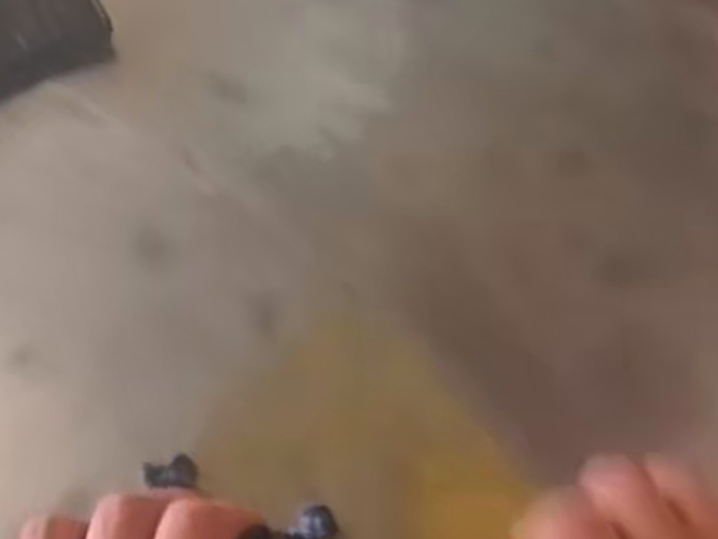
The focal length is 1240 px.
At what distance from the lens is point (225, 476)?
0.471m

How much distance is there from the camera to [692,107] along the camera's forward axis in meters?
0.608

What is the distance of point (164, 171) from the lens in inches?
22.02

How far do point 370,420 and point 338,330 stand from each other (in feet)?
0.141

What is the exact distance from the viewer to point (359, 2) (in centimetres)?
63.9

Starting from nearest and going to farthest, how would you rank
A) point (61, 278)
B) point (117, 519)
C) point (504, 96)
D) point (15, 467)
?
1. point (117, 519)
2. point (15, 467)
3. point (61, 278)
4. point (504, 96)

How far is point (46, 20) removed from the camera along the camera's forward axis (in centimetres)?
62.5

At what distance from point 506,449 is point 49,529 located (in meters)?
0.175

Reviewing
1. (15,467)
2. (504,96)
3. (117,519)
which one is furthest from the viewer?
(504,96)

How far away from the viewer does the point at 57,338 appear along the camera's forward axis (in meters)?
0.516

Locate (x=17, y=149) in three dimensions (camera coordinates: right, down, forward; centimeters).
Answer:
(-16.4, -5.7, 58.1)

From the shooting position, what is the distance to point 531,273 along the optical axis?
52.8 centimetres

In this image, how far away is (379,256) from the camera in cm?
52.9

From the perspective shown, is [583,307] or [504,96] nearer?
[583,307]

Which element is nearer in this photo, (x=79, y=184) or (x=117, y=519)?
(x=117, y=519)

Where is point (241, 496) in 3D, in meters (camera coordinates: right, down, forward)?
(-0.044, 0.085, 0.466)

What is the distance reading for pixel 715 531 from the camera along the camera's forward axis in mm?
415

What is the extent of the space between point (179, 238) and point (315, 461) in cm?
12.4

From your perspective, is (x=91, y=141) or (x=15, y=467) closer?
(x=15, y=467)

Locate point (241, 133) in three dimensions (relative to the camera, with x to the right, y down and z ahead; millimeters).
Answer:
(-54, -63, 571)

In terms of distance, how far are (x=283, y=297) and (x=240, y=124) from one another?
0.330 ft

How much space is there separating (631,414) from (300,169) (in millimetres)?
180

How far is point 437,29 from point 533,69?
0.053 meters
